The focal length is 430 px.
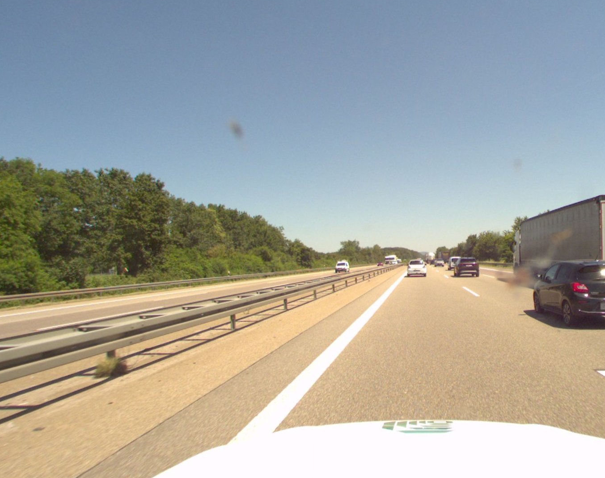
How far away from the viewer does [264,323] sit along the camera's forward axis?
1131 cm

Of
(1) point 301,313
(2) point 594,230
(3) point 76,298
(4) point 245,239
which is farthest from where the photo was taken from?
(4) point 245,239

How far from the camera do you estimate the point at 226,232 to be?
83.1 metres

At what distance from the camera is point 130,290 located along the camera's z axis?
133ft

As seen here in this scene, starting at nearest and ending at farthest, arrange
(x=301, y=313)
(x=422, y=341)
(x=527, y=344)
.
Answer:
(x=527, y=344) < (x=422, y=341) < (x=301, y=313)

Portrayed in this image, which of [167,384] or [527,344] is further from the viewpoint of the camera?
[527,344]

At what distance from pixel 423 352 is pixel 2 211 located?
37.3 metres

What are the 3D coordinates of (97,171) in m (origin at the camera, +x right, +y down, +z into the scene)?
(-25.99, -8.69, 67.46)

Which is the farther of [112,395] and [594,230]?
[594,230]

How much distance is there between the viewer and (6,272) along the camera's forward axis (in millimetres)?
32052

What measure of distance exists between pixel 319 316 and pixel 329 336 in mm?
3301

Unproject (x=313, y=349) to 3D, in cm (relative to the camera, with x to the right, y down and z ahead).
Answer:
(26, 189, 766)

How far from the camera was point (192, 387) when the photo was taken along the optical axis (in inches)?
229

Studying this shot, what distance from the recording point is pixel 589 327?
7234 mm

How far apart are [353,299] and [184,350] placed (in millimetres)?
9696

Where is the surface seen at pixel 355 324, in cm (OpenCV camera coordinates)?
(131, 201, 1022)

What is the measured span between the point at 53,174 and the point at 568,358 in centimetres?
5662

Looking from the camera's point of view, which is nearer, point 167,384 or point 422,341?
point 167,384

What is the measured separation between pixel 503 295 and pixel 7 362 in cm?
1540

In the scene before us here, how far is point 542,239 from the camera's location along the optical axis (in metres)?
22.7

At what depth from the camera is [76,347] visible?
5.86 m

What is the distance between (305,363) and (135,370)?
239 centimetres

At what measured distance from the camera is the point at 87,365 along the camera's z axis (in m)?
7.65
